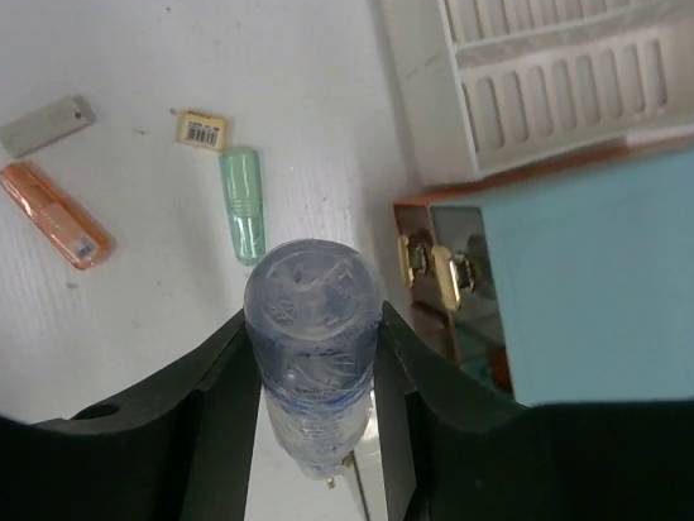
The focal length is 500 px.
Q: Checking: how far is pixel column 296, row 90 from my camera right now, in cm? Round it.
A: About 37 centimetres.
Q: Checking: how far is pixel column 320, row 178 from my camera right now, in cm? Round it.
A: About 38 centimetres.
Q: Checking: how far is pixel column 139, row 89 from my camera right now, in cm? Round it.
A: About 34 centimetres.
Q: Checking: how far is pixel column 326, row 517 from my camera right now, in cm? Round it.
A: About 41 centimetres.
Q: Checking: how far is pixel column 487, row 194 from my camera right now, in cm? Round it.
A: About 29 centimetres.
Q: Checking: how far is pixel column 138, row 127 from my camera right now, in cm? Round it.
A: About 35 centimetres.
